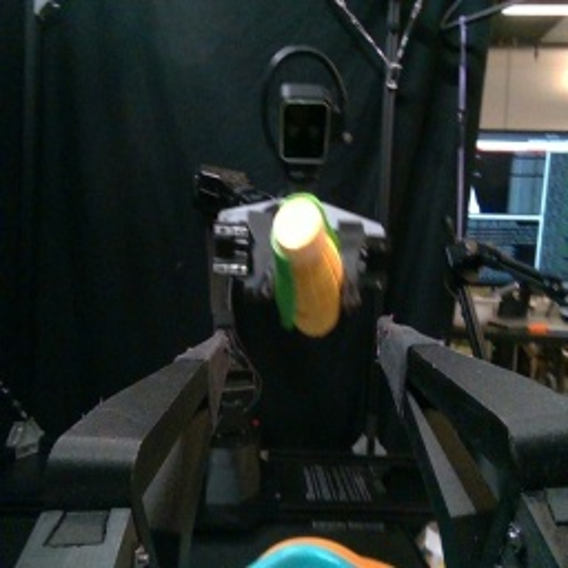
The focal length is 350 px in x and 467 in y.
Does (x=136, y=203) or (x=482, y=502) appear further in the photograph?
(x=136, y=203)

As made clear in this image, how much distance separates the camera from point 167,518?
0.102 m

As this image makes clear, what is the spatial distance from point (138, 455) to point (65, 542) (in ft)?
0.057

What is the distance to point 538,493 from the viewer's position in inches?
2.76

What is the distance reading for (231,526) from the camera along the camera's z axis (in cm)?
52.2

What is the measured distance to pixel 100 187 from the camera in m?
0.707

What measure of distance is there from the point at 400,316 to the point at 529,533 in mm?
788

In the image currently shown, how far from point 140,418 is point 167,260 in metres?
0.675

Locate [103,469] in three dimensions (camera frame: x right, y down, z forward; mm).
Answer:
(-37, 29, 72)

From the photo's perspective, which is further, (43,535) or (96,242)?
(96,242)

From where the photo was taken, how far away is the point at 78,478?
0.071m

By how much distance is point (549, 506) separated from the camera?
6.8 centimetres

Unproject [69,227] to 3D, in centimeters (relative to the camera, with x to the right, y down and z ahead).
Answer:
(-43.1, -9.3, 70.8)

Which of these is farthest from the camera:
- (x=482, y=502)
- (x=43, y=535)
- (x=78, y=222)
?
(x=78, y=222)

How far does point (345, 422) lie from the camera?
787 millimetres

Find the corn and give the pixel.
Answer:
(309, 262)

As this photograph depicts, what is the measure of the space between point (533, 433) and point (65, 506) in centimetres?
9.8

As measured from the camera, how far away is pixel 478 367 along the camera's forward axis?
0.313 ft
